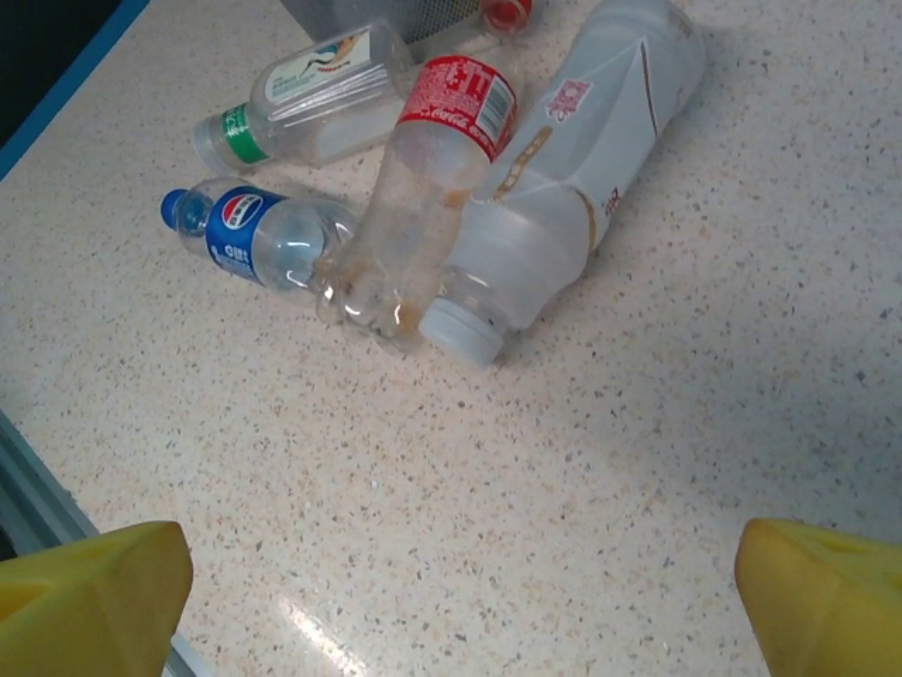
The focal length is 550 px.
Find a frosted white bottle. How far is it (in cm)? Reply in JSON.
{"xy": [537, 217], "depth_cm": 24.7}
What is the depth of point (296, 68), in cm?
35.1
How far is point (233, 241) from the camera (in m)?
0.316
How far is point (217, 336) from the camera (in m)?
0.370
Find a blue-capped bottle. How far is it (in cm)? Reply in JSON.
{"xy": [276, 240], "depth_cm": 30.4}
